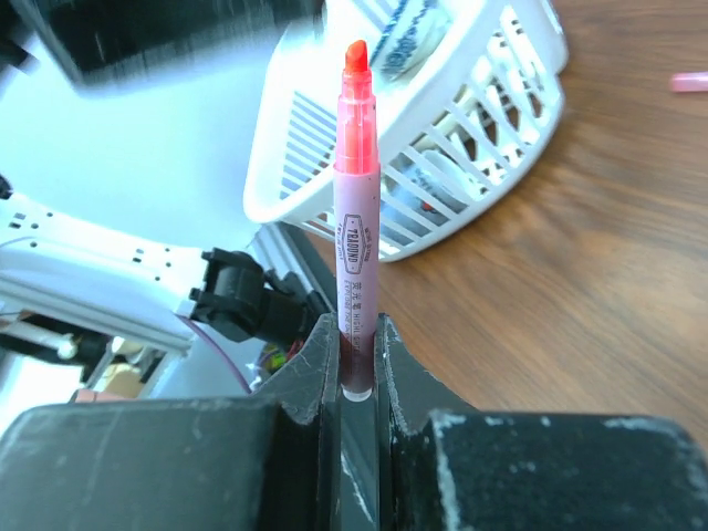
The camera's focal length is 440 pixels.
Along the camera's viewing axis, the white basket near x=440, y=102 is 30.2 cm out.
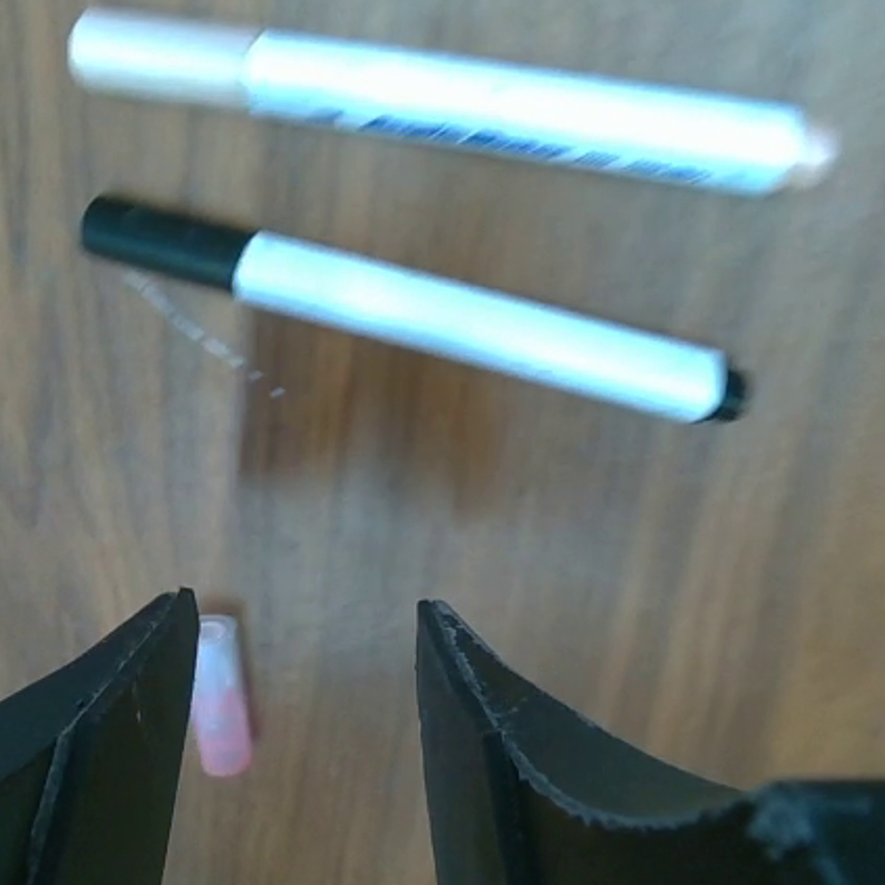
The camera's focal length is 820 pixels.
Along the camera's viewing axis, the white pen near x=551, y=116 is 12.9 cm out.
